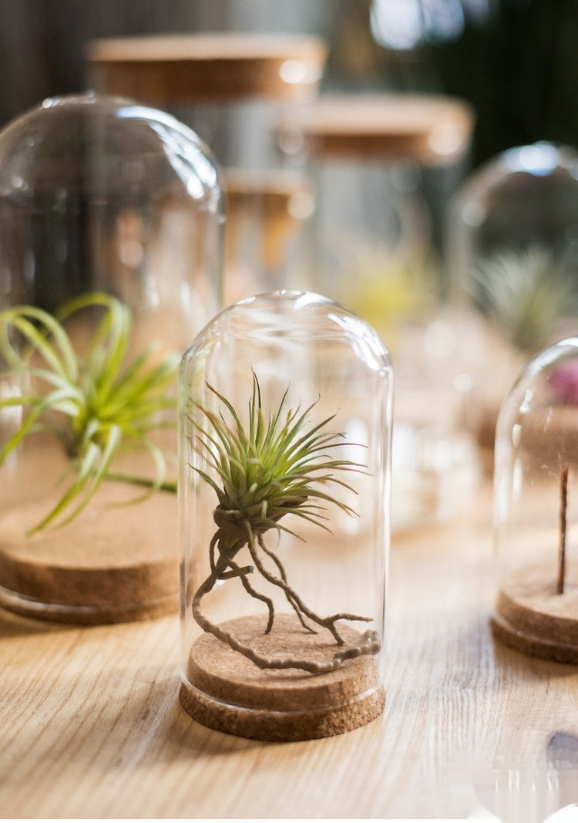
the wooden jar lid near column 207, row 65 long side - 0.119m
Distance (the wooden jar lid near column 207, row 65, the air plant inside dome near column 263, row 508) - 0.329m
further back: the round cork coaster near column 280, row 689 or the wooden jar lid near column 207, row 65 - the wooden jar lid
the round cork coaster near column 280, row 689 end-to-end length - 0.067m
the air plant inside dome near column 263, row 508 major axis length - 0.099m
